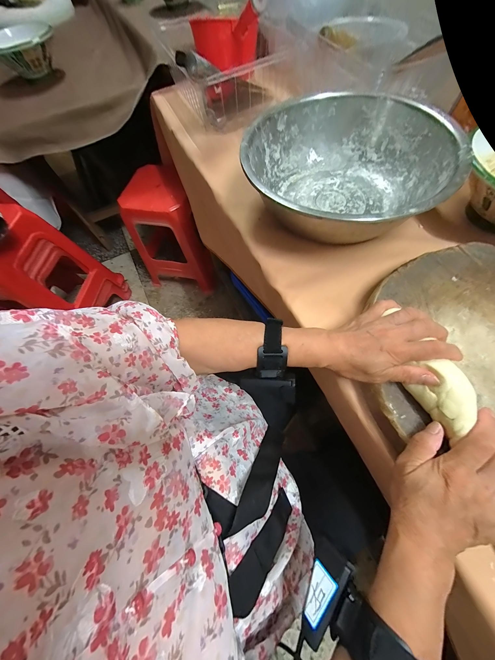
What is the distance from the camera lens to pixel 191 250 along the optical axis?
1.016 meters

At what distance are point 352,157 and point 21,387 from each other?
2.123 ft

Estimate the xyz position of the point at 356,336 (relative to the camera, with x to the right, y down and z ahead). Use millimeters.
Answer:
(131, 7, 265)

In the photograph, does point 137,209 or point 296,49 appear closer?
point 296,49

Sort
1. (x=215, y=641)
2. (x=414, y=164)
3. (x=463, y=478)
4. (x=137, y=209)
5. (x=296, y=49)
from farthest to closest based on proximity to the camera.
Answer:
(x=137, y=209), (x=296, y=49), (x=414, y=164), (x=463, y=478), (x=215, y=641)

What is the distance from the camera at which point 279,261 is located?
391 mm

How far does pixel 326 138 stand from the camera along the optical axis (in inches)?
18.57

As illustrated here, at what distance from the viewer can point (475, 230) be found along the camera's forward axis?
42.0 cm

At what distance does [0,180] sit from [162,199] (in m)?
0.514

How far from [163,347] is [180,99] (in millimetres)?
787

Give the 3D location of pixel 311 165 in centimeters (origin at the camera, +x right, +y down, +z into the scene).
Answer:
(14.3, -37.0, 49.4)

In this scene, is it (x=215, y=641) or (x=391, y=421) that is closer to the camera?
(x=215, y=641)

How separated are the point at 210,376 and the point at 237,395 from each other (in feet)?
0.252

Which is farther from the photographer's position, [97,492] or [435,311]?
[435,311]

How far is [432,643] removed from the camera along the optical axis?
0.173 meters

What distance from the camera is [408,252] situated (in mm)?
378

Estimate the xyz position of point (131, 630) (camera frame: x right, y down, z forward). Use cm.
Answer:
(-6.5, 16.8, 12.3)

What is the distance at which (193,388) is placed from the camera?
25.6 cm

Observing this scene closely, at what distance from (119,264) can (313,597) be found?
64.21 inches

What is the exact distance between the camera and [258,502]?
228 mm

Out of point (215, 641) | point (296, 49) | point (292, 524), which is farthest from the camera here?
point (296, 49)

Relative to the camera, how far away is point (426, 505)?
0.204m

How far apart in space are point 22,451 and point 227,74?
2.334ft
